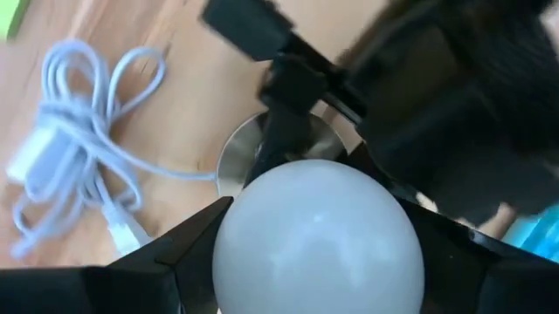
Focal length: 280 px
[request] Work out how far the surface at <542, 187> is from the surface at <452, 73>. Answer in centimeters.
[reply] 3.9
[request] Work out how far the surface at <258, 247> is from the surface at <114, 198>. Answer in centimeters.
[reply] 16.5
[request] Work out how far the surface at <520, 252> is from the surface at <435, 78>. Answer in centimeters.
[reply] 4.7
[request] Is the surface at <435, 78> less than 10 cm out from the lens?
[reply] yes
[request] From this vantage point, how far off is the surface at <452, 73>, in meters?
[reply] 0.074
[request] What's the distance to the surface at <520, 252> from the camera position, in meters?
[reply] 0.063
